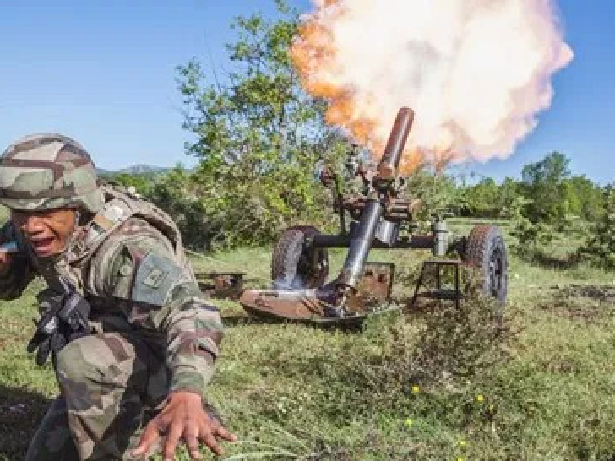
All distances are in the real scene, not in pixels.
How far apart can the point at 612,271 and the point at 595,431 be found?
509 inches

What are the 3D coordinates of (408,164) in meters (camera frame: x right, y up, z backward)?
(1.54, 1.01, -12.14)

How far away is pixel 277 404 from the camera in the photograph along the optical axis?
4490mm

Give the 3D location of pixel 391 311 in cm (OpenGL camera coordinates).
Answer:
(78, -76, -741)

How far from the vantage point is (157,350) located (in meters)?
3.44

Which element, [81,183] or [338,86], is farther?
[338,86]

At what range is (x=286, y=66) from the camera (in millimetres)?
16816

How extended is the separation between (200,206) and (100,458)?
1593 cm

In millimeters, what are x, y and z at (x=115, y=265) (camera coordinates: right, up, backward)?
(-770, -142, -3189)

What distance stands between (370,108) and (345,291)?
461 centimetres

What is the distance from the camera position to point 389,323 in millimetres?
7412

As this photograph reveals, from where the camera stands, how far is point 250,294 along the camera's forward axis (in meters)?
7.55

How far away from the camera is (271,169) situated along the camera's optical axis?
16944 millimetres

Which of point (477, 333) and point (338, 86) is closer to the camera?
point (477, 333)

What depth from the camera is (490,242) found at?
8283 mm

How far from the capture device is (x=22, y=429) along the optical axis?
439cm

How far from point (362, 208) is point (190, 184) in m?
10.7

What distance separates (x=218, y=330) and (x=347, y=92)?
9.51m

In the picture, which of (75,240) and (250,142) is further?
(250,142)

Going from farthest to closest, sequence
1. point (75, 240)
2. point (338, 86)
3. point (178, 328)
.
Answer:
point (338, 86), point (75, 240), point (178, 328)

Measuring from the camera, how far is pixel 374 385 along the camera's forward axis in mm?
4568

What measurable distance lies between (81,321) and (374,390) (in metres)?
1.92

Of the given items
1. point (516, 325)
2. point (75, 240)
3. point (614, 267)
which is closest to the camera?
point (75, 240)
